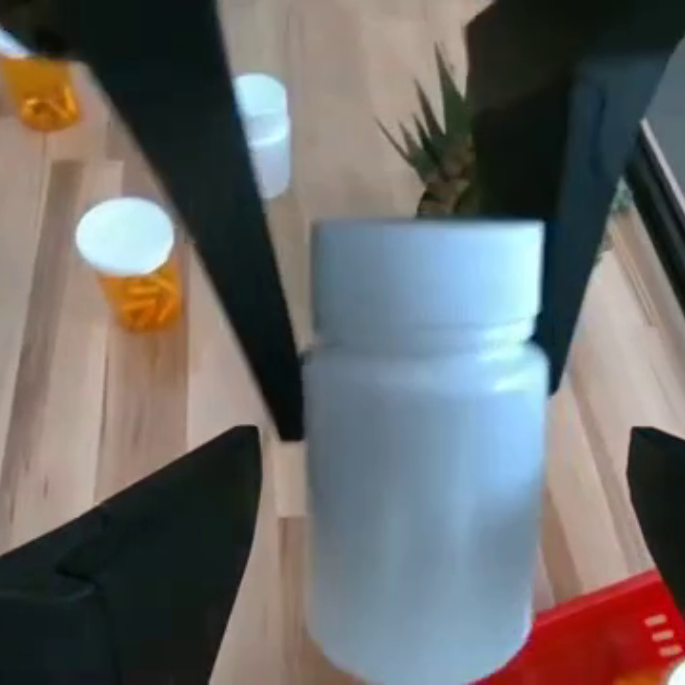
[request] Pretend the robot grabs the round white cap seen at x=124, y=229 and brings it to the white pill bottle. Does the gripper carry it left or right in the frame?
1: left
2: right
[reply] 2
[request] Quick check: is the round white cap seen at x=124, y=229 less than 3cm wide?
1: No
2: Yes
[reply] 1
[request] As seen in the frame, should the white pill bottle be carried up or down to reach the round white cap seen at x=124, y=229?
1: down
2: up
[reply] 2
[request] would the round white cap seen at x=124, y=229 travel farther from the camera or closer to it on its way to the white pill bottle?
1: farther
2: closer
[reply] 2
